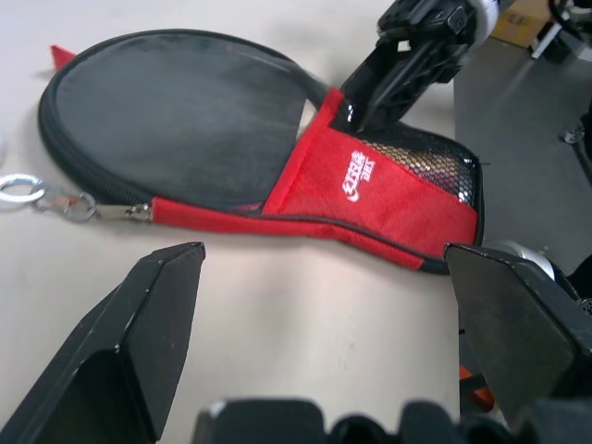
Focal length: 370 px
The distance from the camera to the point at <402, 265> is 9 in.
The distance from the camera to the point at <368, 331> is 7 in.
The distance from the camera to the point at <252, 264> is 8 in.
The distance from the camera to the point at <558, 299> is 3 in.
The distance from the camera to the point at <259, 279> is 8 in.
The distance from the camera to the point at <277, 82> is 11 in.
